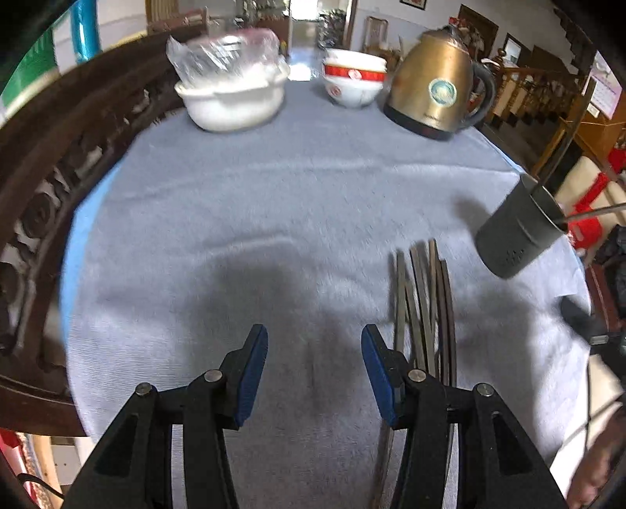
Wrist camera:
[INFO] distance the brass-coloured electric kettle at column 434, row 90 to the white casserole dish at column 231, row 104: 321 mm
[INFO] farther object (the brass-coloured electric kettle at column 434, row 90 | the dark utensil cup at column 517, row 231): the brass-coloured electric kettle
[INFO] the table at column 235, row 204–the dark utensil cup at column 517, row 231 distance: 288 mm
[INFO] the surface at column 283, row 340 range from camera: 170 mm
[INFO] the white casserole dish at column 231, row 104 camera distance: 256 mm
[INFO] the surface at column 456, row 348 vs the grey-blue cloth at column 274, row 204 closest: the surface at column 456, row 348
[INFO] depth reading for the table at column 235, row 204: 232 mm
